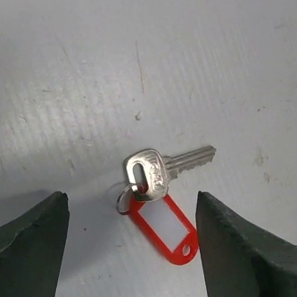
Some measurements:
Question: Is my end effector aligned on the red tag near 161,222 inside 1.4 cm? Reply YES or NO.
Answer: NO

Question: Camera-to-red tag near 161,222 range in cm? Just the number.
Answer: 17.6

